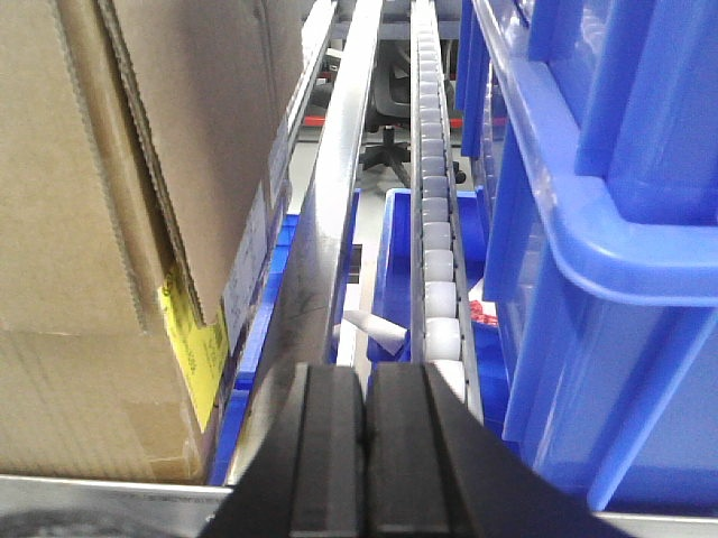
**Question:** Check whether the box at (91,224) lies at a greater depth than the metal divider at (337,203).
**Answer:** No.

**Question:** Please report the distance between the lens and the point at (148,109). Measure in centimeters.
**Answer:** Estimated at 16.9 centimetres.

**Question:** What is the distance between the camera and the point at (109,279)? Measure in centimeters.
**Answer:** Roughly 18.1 centimetres.

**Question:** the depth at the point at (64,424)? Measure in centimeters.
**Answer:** 24.1 centimetres.

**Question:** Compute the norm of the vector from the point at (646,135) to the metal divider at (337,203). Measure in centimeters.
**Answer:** Just about 27.1 centimetres.

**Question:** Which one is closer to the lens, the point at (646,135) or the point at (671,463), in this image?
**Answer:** The point at (646,135).

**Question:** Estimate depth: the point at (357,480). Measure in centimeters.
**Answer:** The point at (357,480) sits about 7.9 centimetres away.

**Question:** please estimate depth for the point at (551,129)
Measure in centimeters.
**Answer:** It's 20.2 centimetres away.

